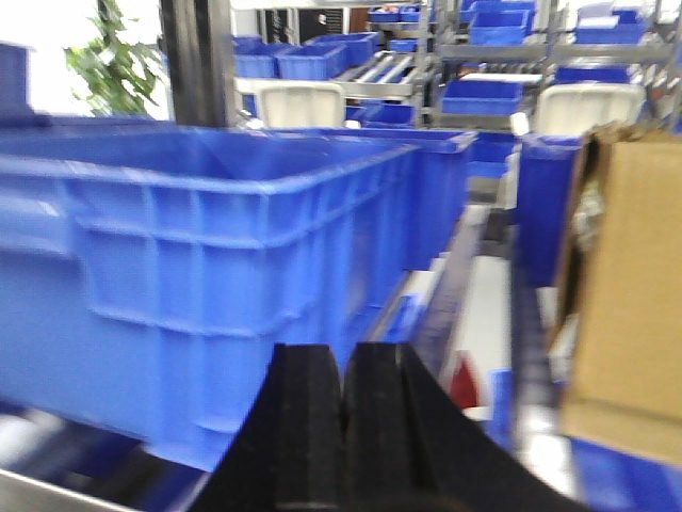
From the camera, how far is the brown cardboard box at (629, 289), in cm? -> Approx. 30.3 centimeters
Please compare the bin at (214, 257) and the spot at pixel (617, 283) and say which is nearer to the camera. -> The bin at (214, 257)
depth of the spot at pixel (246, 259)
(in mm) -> Approx. 257 millimeters
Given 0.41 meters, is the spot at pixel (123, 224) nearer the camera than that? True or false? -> True
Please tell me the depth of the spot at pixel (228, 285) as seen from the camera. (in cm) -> Approx. 26.3 centimeters
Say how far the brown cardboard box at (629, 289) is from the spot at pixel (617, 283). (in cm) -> Approx. 0.7 centimeters
